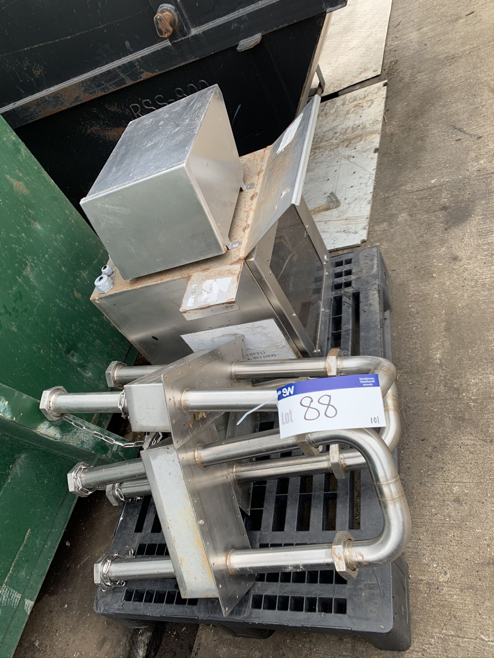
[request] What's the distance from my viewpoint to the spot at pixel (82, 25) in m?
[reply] 1.91 m.
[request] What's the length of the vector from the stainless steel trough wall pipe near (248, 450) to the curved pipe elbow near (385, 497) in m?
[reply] 0.31 m.
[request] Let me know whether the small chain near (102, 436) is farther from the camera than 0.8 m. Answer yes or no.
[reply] Yes.
